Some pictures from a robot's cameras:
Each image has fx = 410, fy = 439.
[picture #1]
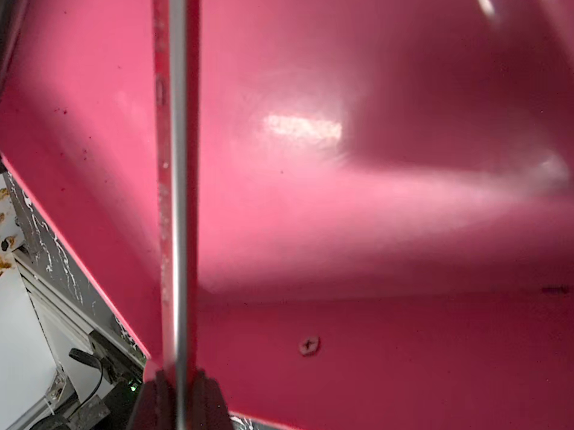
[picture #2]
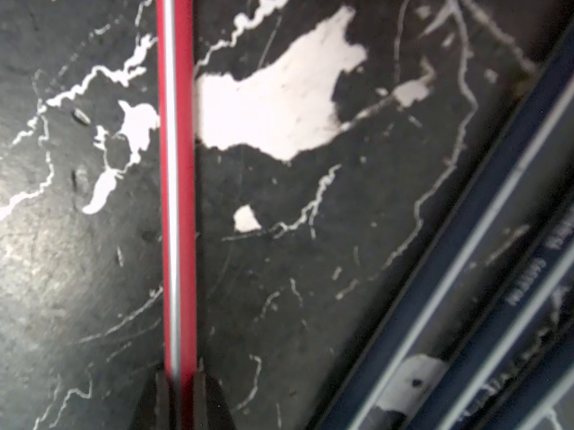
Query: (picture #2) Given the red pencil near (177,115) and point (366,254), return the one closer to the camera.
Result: the red pencil near (177,115)
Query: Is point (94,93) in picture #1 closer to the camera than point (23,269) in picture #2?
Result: no
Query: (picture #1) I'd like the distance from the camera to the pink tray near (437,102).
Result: 0.096 m
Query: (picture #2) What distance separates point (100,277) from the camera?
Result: 0.085 m
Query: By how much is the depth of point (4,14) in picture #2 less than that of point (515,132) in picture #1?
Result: 0.028 m
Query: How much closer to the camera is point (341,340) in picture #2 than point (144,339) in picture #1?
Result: 0.068 m
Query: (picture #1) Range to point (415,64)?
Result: 0.092 m
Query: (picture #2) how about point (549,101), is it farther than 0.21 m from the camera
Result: no
